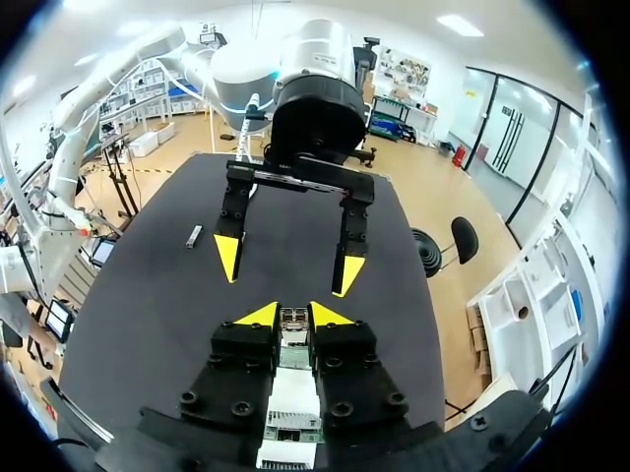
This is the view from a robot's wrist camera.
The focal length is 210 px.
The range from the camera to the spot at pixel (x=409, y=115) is 10.8 ft.
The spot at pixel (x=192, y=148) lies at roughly 7.5 ft from the camera.
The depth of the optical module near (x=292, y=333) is 0.4 ft.
